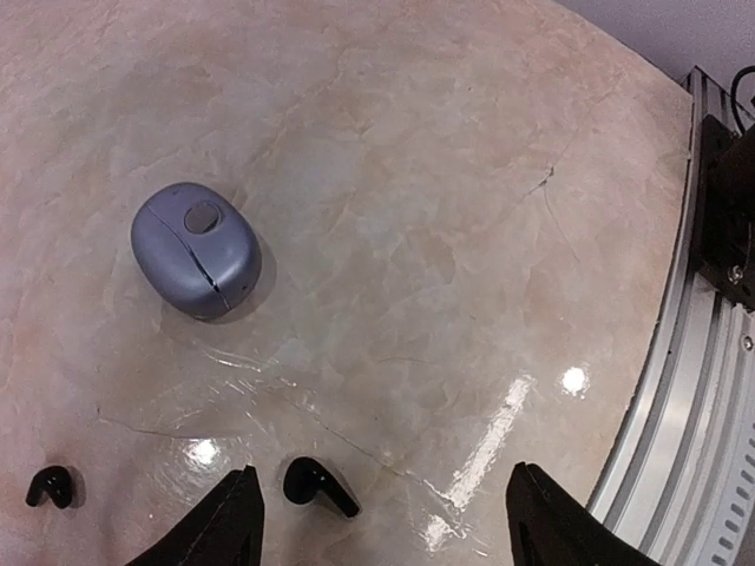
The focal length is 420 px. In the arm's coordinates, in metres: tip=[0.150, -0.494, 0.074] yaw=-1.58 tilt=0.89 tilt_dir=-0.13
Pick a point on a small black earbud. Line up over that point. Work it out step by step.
Small black earbud: pixel (53, 482)
Spot straight below the gripper: (360, 479)
Gap right in the picture ~ -0.128 m
Gap up in the picture ~ -0.015 m
Picture right, in the arm's axes = (cos(yaw), sin(yaw)) = (cos(-1.58), sin(-1.58)) = (-0.009, -1.000)
Picture up, in the arm's axes = (-sin(yaw), cos(yaw)) = (1.000, -0.009)
Move = gap right * picture right + gap up * picture up = -0.128 * (-0.009, -1.000) + (-0.015) * (1.000, -0.009) = (-0.014, 0.128) m
New position = tip + move = (0.150, -0.494) + (-0.014, 0.128) = (0.136, -0.366) m
Length of the move = sqrt((-0.014)**2 + 0.128**2) = 0.129 m
Already lined up (within 0.02 m)? 0.129 >= 0.02, so no
